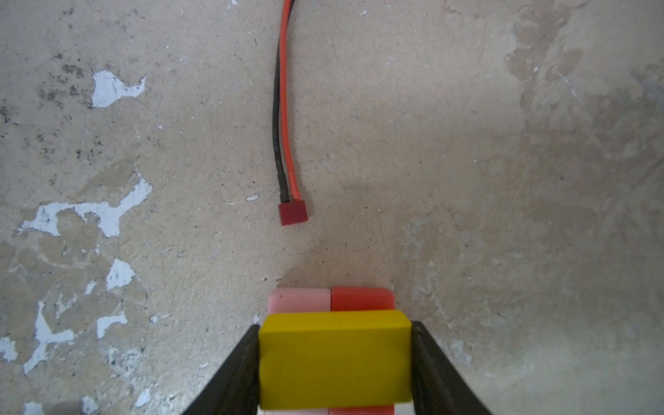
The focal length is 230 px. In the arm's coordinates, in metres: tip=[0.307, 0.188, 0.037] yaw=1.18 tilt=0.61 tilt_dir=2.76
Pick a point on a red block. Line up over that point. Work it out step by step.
Red block: pixel (360, 298)
Where the gripper would land: (328, 339)
Error right in the image ≈ 0.016 m
Error up in the image ≈ 0.012 m
Image right, in the arm's axes = (cos(yaw), sin(yaw)) = (cos(1.18), sin(1.18)) = (0.381, 0.925)
Image up, in the arm's axes = (-sin(yaw), cos(yaw)) = (-0.925, 0.381)
Move = error right × image right + error up × image up = 0.016 × (0.381, 0.925) + 0.012 × (-0.925, 0.381) = (-0.005, 0.019) m
Target = tip + move = (0.307, 0.188) + (-0.005, 0.019) = (0.302, 0.207) m
Length of the move = √((-0.005)² + 0.019²) = 0.01965 m
Lined up before the move (within 0.02 m)? 0.01965 < 0.02, so yes
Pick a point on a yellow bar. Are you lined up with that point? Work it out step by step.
Yellow bar: pixel (334, 359)
Where the gripper would land: (328, 339)
Error right in the image ≈ 0.003 m
Error up in the image ≈ -0.001 m
Image right, in the arm's axes = (cos(yaw), sin(yaw)) = (cos(1.18), sin(1.18)) = (0.381, 0.925)
Image up, in the arm's axes = (-sin(yaw), cos(yaw)) = (-0.925, 0.381)
Move = error right × image right + error up × image up = 0.003 × (0.381, 0.925) + (-0.001) × (-0.925, 0.381) = (0.002, 0.002) m
Target = tip + move = (0.307, 0.188) + (0.002, 0.002) = (0.309, 0.190) m
Length of the move = √(0.002² + 0.002²) = 0.003 m
Lined up (within 0.02 m)? 0.003 < 0.02, so yes
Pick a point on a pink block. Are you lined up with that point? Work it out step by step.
Pink block: pixel (298, 300)
Where the gripper would land: (328, 339)
Error right in the image ≈ -0.013 m
Error up in the image ≈ 0.012 m
Image right, in the arm's axes = (cos(yaw), sin(yaw)) = (cos(1.18), sin(1.18)) = (0.381, 0.925)
Image up, in the arm's axes = (-sin(yaw), cos(yaw)) = (-0.925, 0.381)
Move = error right × image right + error up × image up = -0.013 × (0.381, 0.925) + 0.012 × (-0.925, 0.381) = (-0.016, -0.007) m
Target = tip + move = (0.307, 0.188) + (-0.016, -0.007) = (0.291, 0.181) m
Length of the move = √((-0.016)² + (-0.007)²) = 0.017 m
Lined up (within 0.02 m)? 0.017 < 0.02, so yes
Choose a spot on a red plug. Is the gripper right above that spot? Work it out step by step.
Red plug: pixel (292, 212)
Where the gripper would land: (328, 339)
Error right in the image ≈ -0.018 m
Error up in the image ≈ 0.051 m
Image right, in the arm's axes = (cos(yaw), sin(yaw)) = (cos(1.18), sin(1.18)) = (0.381, 0.925)
Image up, in the arm's axes = (-sin(yaw), cos(yaw)) = (-0.925, 0.381)
Move = error right × image right + error up × image up = -0.018 × (0.381, 0.925) + 0.051 × (-0.925, 0.381) = (-0.054, 0.003) m
Target = tip + move = (0.307, 0.188) + (-0.054, 0.003) = (0.253, 0.191) m
Length of the move = √((-0.054)² + 0.003²) = 0.054 m
Lined up (within 0.02 m)? 0.054 ≥ 0.02, so no
